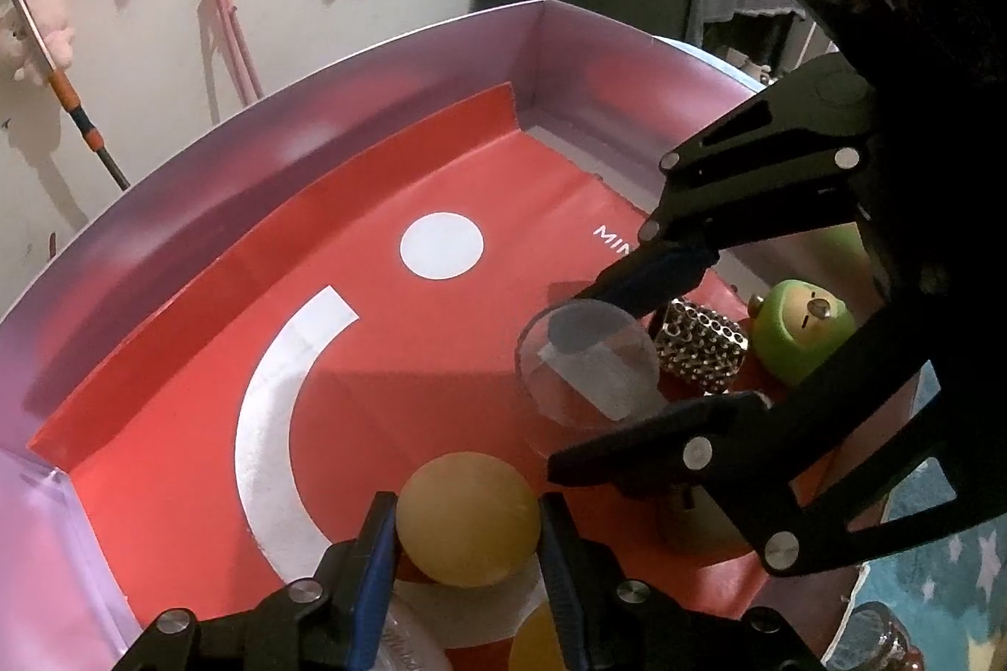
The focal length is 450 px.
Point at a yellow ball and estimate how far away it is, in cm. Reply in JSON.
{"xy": [467, 513], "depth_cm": 10.6}
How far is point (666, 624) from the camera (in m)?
0.065
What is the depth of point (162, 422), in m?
0.140
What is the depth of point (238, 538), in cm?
12.6
